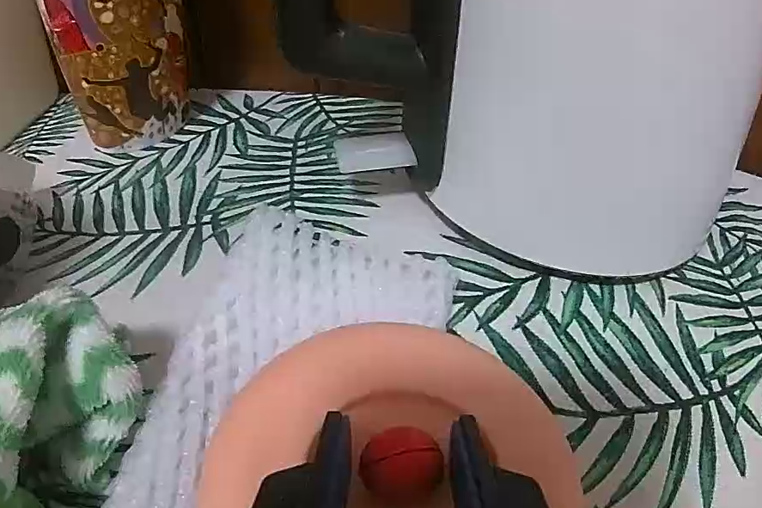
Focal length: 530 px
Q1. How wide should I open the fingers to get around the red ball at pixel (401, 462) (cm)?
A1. Just about 1.8 cm.

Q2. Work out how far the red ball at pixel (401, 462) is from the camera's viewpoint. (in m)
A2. About 0.105 m from the camera.

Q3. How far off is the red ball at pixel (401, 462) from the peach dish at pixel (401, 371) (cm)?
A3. They're about 3.1 cm apart.

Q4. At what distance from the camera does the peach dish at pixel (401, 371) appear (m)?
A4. The camera is 0.131 m from the peach dish at pixel (401, 371).

